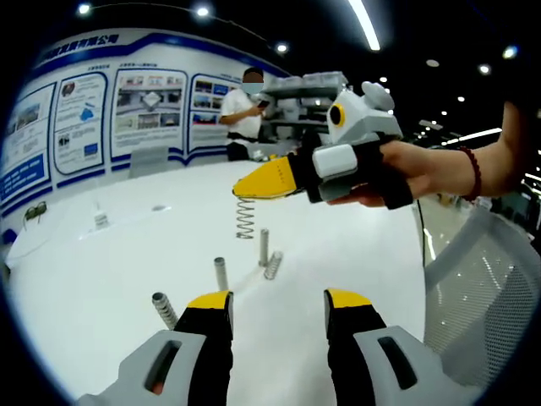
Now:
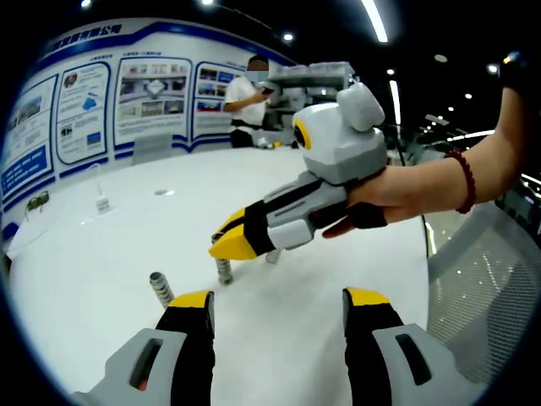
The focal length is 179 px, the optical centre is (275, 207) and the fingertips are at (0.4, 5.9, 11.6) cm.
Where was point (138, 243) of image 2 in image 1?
[138, 260]
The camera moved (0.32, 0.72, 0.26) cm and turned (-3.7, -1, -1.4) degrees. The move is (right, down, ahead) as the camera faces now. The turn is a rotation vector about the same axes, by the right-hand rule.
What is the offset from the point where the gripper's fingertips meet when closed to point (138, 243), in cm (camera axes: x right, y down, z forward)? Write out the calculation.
Match in image 1: (138, 260)
Lens distortion: too large to triangulate
Estimated depth ≈ 22.6 cm
Right of the camera ≈ -22.4 cm
Down from the camera ≈ 5.9 cm
Offset = (right, down, depth) − fingertips = (-22.4, 5.9, 22.6) − (0.4, 5.9, 11.6) = (-22.8, 0.0, 11.0) cm
Would the fingertips close on that exact spot? no
